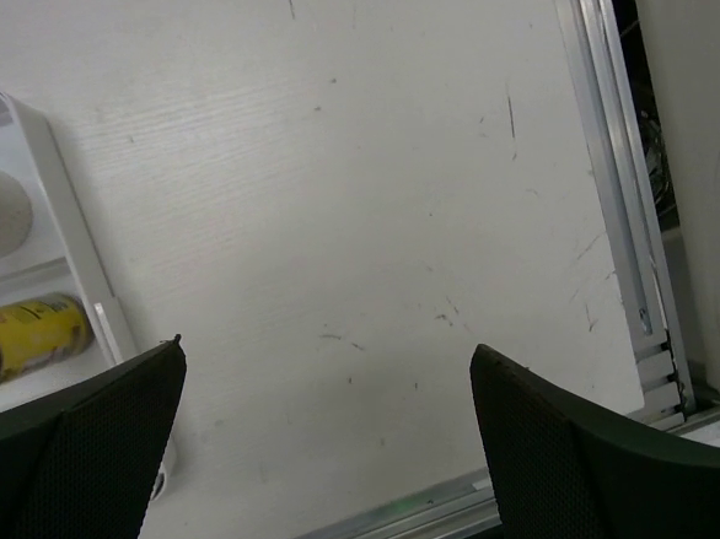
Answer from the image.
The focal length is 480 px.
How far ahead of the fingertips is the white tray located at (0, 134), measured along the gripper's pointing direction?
Approx. 19.2 centimeters.
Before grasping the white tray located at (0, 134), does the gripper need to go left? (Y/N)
Y.
